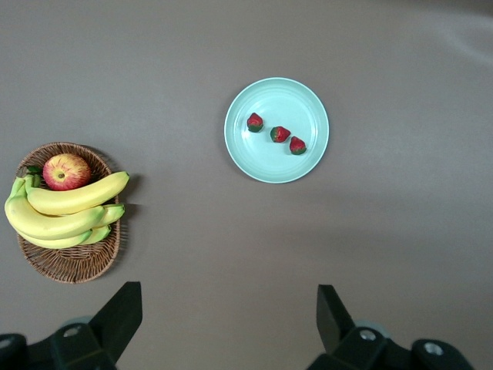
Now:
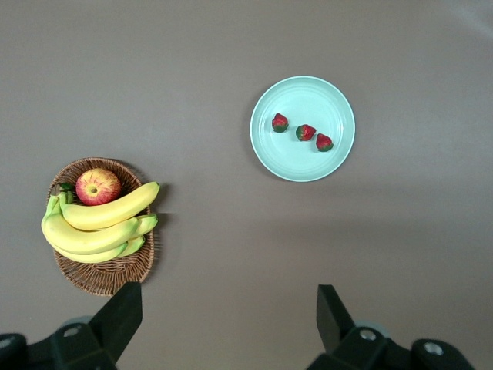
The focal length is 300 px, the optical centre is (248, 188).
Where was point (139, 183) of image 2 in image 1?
[109, 172]
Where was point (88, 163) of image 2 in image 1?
[58, 147]
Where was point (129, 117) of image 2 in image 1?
[104, 105]
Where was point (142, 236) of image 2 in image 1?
[108, 225]
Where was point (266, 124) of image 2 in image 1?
[242, 123]
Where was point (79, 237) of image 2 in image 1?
[41, 221]
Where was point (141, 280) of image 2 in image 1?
[105, 270]
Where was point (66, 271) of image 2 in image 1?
[29, 255]
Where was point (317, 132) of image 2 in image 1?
[292, 134]
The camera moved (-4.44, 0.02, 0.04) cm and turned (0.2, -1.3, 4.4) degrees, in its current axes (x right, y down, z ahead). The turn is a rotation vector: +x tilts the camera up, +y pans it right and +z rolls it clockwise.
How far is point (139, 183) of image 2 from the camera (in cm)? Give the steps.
Match in image 1: (109, 172)
Lens distortion: small
Corrected for the turn = (109, 172) rotated by (-0.2, 1.3, -4.4) degrees = (116, 184)
Parallax in x = 116 − 139 = -23 px
Pixels from centre = 116 − 248 = -132 px
Depth = (focal length × move right − pixels from centre × move ahead) ÷ parallax = (300 × (-4.44) − (-132) × 0.04) ÷ (-23) = (-1332 − (-5.28)) ÷ (-23) = -1326.72 ÷ (-23) = 57.7 cm
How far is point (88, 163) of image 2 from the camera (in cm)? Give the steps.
Match in image 1: (58, 147)
Lens distortion: small
Corrected for the turn = (58, 147) rotated by (-0.2, 1.3, -4.4) degrees = (65, 163)
Parallax in x = 65 − 88 = -23 px
Pixels from centre = 65 − 248 = -183 px
Depth = (focal length × move right − pixels from centre × move ahead) ÷ parallax = (300 × (-4.44) − (-183) × 0.04) ÷ (-23) = (-1332 − (-7.32)) ÷ (-23) = -1324.68 ÷ (-23) = 57.6 cm
